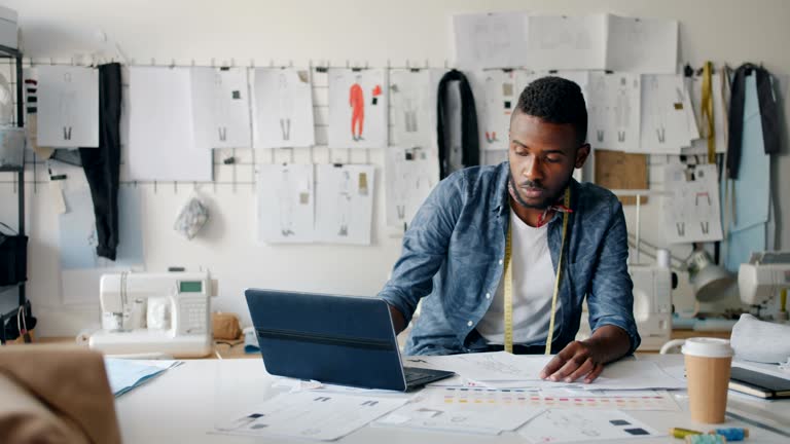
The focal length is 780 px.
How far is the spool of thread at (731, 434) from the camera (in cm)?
117.2
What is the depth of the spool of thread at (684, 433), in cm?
117.2
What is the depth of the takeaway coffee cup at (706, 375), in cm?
124.5
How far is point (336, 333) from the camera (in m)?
1.424
